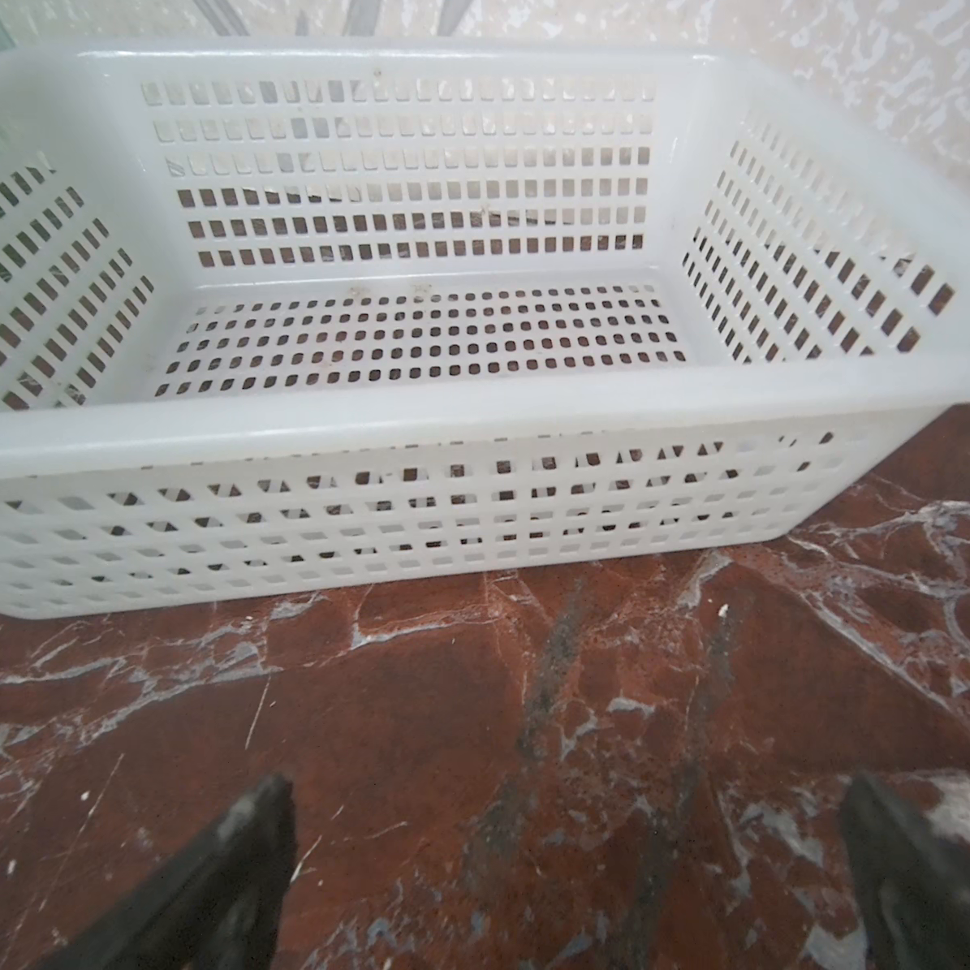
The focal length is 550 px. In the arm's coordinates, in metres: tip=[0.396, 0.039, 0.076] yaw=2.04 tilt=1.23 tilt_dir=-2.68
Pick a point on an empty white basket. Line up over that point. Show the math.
Empty white basket: pixel (394, 435)
Spot straight below the gripper: (548, 886)
Offset right in the picture ≈ -0.031 m
Offset up in the picture ≈ 0.048 m
Picture right, in the arm's axes = (cos(yaw), sin(yaw)) = (cos(2.04), sin(2.04)) = (-0.452, 0.892)
Picture up, in the arm's axes = (-sin(yaw), cos(yaw)) = (-0.892, -0.452)
Move = offset right × picture right + offset up × picture up = -0.031 × (-0.452, 0.892) + 0.048 × (-0.892, -0.452) = (-0.029, -0.049) m
Target = tip + move = (0.396, 0.039) + (-0.029, -0.049) = (0.367, -0.010) m
Length of the move = √((-0.029)² + (-0.049)²) = 0.057 m
Lined up before the move (within 0.02 m)? 0.057 ≥ 0.02, so no
